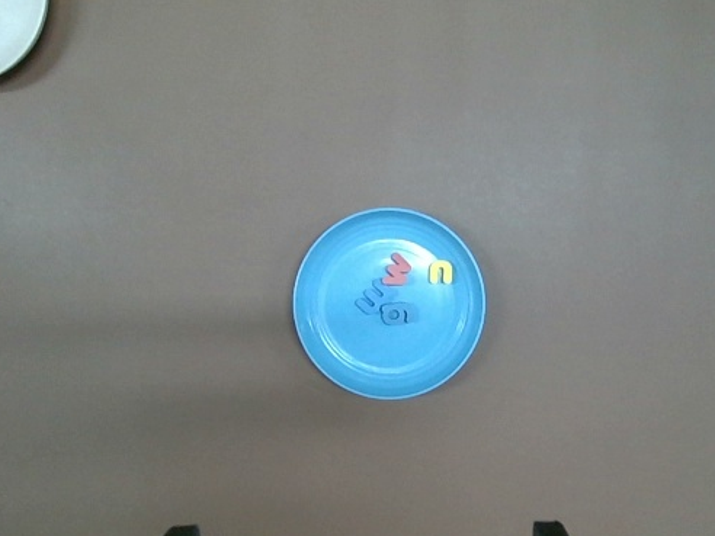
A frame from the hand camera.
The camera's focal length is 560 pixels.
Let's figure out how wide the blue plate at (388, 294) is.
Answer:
It's about 19.6 centimetres across.
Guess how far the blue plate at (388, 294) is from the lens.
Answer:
Depth: 59.5 centimetres.
